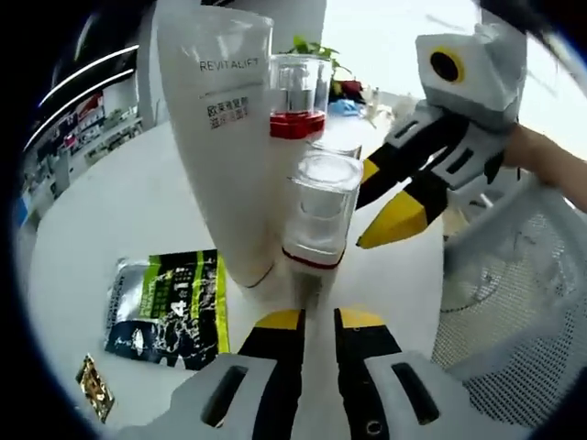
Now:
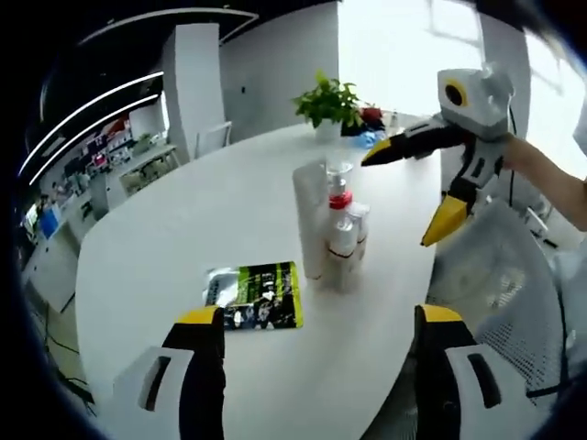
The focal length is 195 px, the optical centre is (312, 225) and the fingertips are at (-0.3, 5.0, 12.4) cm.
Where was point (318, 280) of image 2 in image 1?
[255, 289]
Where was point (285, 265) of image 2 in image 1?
[211, 254]
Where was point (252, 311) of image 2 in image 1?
[158, 333]
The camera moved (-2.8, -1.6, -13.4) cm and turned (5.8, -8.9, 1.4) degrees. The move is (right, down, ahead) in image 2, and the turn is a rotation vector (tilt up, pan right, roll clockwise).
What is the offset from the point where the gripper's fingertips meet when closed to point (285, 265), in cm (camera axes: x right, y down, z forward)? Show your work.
Match in image 1: (211, 254)
Lens distortion: too large to triangulate
Depth ≈ 32.0 cm
Right of the camera = (x − centre x) × depth / focal length = (285 − 312) × 32.0 / 195 = -4.4 cm
Down from the camera = (y − centre y) × depth / focal length = (265 − 225) × 32.0 / 195 = 6.6 cm
From the fingertips = (right, down, depth) − fingertips = (-4.4, 6.6, 32.0) − (-0.3, 5.0, 12.4) = (-4.1, 1.6, 19.6) cm
Between the fingers? no
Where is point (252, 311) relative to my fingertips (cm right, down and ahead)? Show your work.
Match in image 1: (158, 333)
Lens distortion: too large to triangulate
Depth ≈ 25.0 cm
Right of the camera ≈ -8.5 cm
Down from the camera ≈ 12.3 cm
From the fingertips = (right, down, depth) − fingertips = (-8.5, 12.3, 25.0) − (-0.3, 5.0, 12.4) = (-8.2, 7.3, 12.6) cm
Between the fingers? no
